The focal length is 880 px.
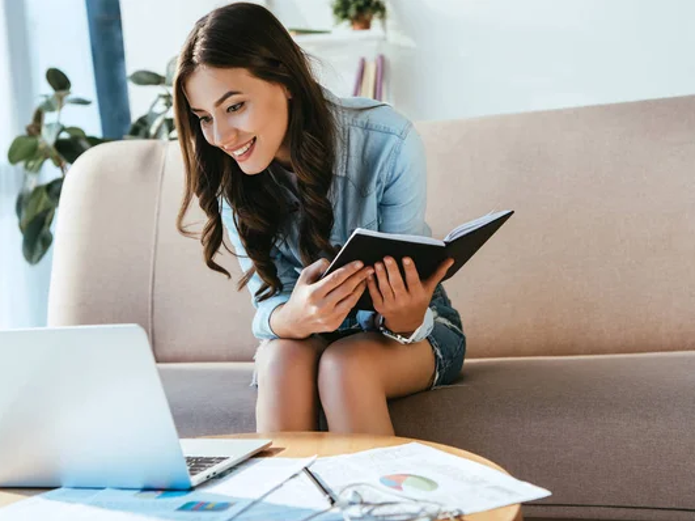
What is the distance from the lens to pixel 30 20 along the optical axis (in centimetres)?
302

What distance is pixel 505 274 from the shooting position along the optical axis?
196 cm

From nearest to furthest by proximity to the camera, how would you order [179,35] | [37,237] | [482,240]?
[482,240]
[37,237]
[179,35]

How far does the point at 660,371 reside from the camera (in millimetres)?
1544

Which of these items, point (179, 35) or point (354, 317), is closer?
point (354, 317)

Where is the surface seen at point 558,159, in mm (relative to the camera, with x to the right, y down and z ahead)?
(470, -226, 1977)

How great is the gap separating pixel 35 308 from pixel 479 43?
6.26 feet

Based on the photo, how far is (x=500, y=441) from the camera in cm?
140

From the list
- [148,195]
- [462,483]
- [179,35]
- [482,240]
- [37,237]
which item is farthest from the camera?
[179,35]

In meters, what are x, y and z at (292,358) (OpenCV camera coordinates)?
(-0.08, 0.15, 1.36)

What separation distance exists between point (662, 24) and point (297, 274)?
220 centimetres

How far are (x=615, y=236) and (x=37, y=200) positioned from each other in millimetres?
1730

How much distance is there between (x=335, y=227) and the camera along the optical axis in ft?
5.31

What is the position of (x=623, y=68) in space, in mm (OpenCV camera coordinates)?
(1027, -713, 3301)

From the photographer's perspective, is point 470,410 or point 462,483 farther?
point 470,410

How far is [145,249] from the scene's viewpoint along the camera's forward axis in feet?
7.11

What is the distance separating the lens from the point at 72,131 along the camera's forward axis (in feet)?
9.05

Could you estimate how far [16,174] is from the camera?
9.43 feet

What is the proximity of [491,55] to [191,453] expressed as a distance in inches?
105

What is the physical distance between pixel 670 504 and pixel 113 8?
109 inches

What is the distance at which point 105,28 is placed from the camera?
10.9 ft

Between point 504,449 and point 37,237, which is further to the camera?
point 37,237

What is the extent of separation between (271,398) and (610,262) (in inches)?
35.7
